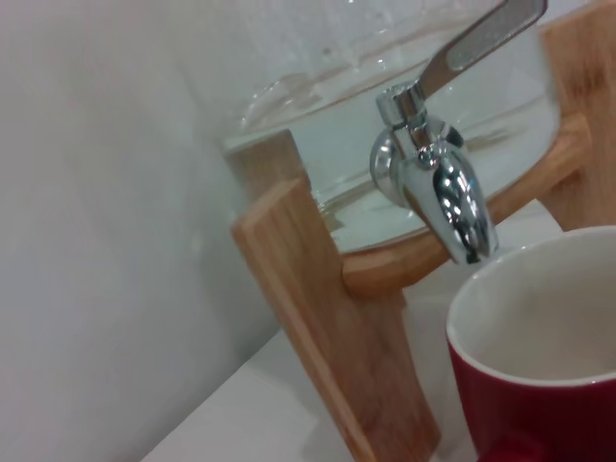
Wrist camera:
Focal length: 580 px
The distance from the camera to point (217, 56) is 16 inches.
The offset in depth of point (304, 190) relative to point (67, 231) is -5 inches.
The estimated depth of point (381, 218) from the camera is 9 inches.
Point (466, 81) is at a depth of 8 inches.
